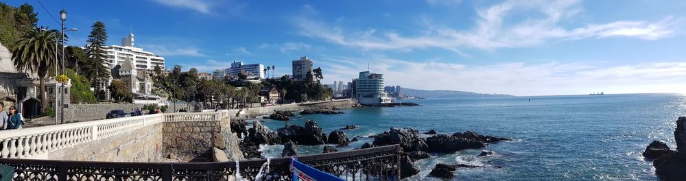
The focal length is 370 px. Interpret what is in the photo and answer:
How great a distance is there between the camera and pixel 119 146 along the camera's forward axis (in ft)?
41.0

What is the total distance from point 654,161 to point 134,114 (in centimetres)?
3548

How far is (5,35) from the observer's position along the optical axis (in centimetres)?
3828

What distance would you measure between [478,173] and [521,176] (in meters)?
2.69

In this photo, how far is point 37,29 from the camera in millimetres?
31375

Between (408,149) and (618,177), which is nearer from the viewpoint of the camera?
(618,177)

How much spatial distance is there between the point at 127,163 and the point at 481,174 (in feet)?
79.6

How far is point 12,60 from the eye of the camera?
35156 millimetres

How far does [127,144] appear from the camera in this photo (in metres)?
13.3

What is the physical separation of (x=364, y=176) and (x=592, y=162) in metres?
17.7

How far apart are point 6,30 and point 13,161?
46798mm

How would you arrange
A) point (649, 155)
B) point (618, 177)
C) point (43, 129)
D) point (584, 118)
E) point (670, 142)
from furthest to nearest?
point (584, 118) > point (670, 142) > point (649, 155) > point (618, 177) > point (43, 129)

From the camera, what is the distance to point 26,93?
36406 mm

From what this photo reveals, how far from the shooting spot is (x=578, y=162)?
94.7ft

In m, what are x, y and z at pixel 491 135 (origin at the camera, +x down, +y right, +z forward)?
(5.66, 18.70, 46.91)

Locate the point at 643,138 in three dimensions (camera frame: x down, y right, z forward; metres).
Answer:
(5.42, 33.71, 41.75)

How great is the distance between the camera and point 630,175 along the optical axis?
24328 mm

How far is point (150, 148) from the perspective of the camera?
16297mm

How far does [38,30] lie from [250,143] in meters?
20.8

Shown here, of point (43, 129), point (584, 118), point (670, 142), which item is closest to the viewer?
point (43, 129)

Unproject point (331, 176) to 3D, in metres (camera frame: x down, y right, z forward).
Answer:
(0.80, -0.10, 3.45)

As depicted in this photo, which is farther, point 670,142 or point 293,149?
point 670,142

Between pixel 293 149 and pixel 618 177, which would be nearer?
pixel 618 177
